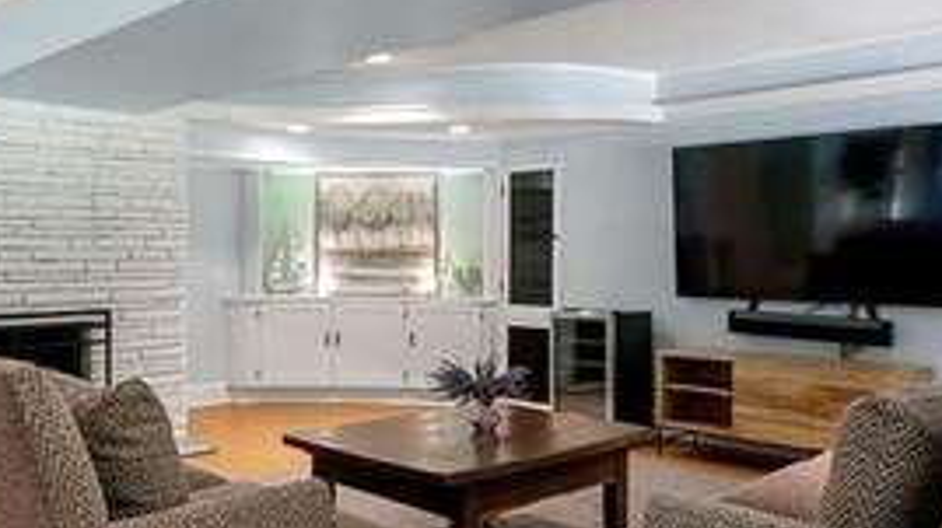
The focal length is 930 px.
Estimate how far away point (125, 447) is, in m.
1.957
